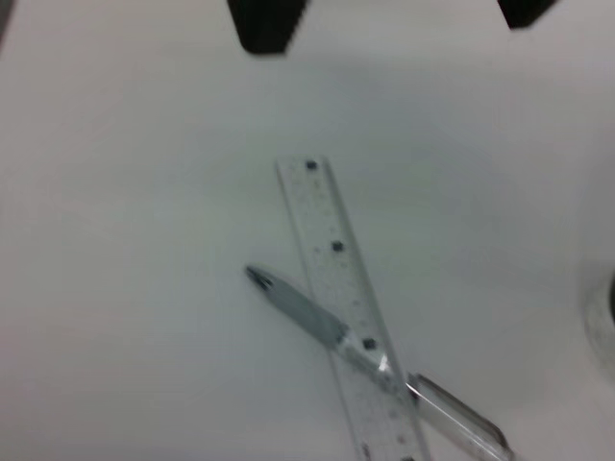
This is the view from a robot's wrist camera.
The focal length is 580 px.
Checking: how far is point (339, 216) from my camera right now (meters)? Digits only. 0.289
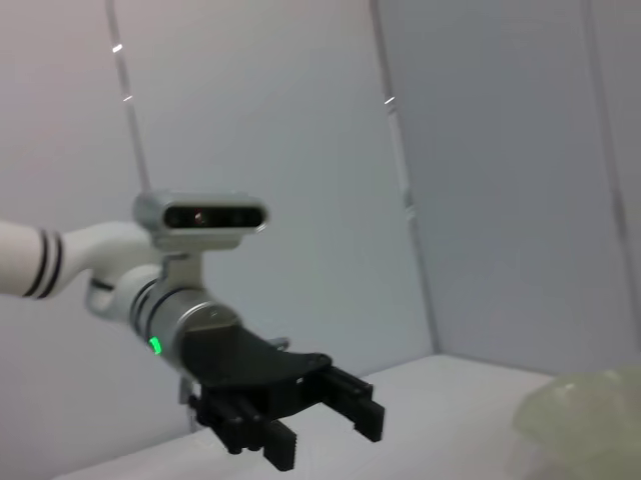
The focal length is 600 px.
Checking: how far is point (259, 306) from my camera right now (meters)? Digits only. 0.899
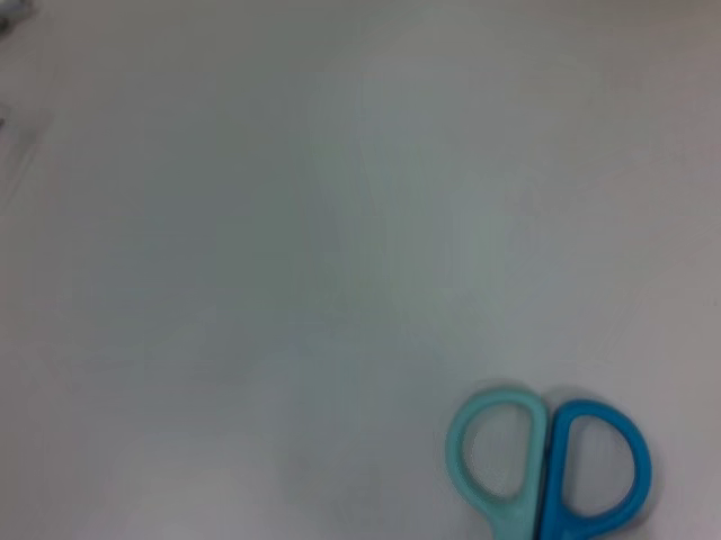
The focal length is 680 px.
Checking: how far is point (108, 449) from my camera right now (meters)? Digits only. 0.204
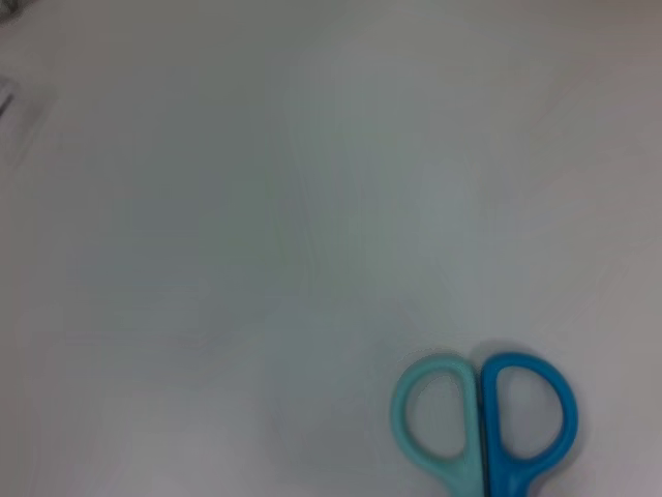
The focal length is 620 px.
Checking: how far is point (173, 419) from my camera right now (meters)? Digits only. 0.199
